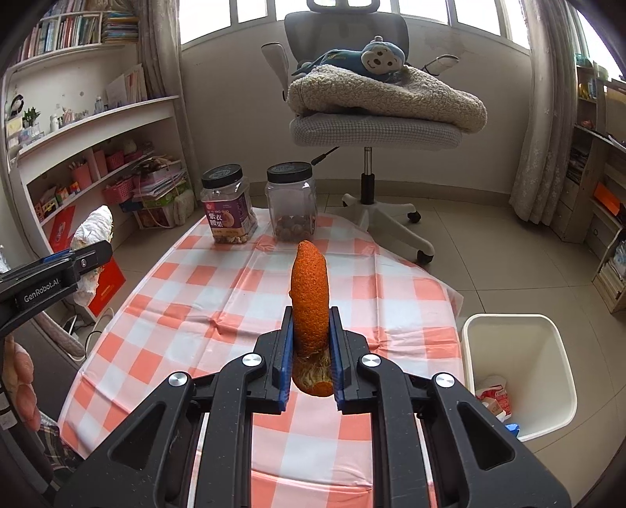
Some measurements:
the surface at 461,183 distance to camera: 120.7 centimetres.
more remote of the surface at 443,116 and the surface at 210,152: The surface at 210,152.
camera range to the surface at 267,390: 6.7 centimetres.
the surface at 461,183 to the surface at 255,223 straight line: 126.0 centimetres.
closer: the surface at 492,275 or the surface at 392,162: The surface at 492,275.
